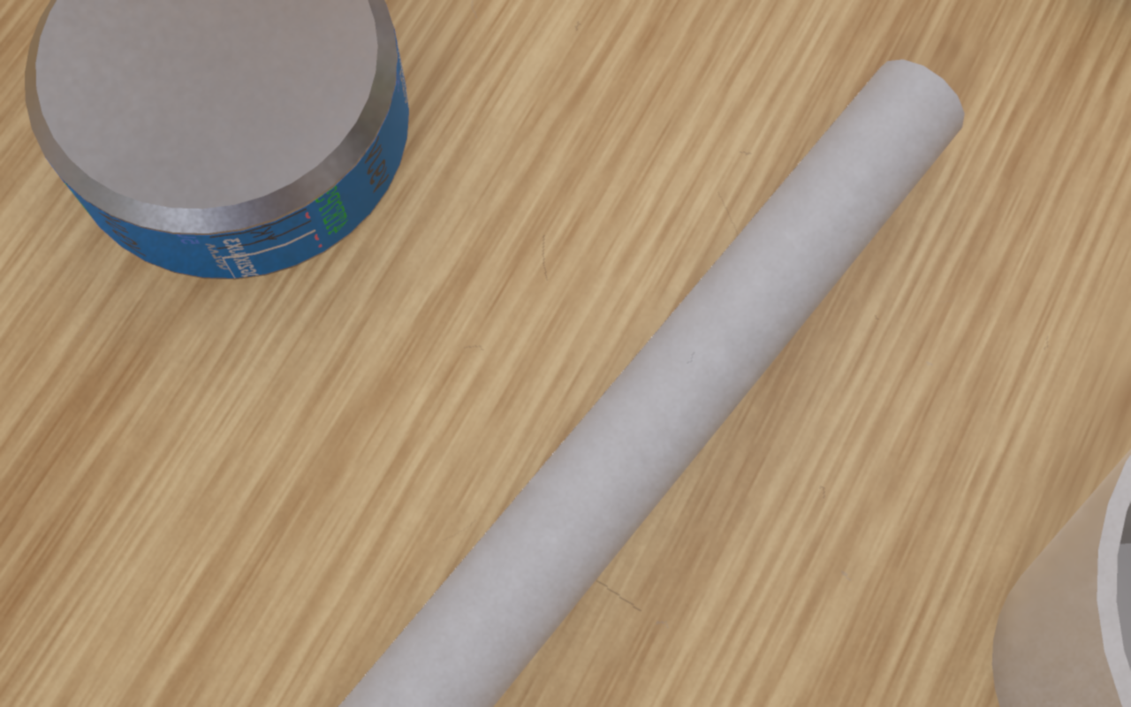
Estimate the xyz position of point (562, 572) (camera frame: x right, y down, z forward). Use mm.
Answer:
(-1, 45, 271)

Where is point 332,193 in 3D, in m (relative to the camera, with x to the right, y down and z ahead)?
(-0.052, -0.036, 0.293)

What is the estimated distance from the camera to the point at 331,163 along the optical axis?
0.289 meters

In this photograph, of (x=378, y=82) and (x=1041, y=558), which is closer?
(x=1041, y=558)

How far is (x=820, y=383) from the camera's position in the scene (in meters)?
0.310

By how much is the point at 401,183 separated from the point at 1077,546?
18.0 cm

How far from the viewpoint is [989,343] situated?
0.314m

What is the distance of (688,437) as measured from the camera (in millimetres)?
283

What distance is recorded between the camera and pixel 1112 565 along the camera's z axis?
0.204m

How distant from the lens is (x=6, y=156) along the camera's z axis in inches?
12.85

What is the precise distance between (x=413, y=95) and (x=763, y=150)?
0.295ft

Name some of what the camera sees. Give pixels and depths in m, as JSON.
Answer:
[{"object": "can", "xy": [220, 124], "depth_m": 0.291}]

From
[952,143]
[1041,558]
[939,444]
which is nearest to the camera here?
[1041,558]

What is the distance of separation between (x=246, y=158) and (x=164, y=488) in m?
0.078

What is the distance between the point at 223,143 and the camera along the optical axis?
28.9cm

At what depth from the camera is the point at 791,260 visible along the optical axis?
29.2cm

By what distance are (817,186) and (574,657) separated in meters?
0.120

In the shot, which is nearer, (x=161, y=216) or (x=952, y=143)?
(x=161, y=216)
